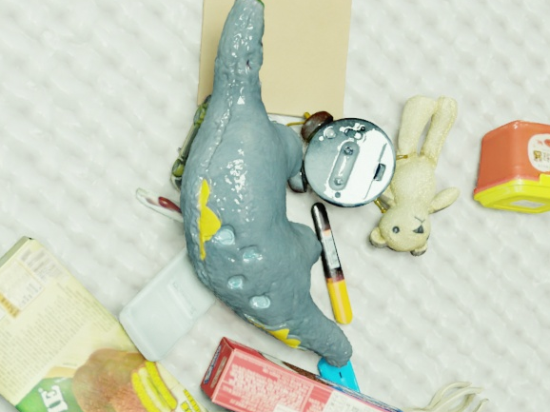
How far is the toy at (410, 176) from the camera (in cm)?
85.0
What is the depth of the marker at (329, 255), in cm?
86.0
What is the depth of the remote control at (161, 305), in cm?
77.8
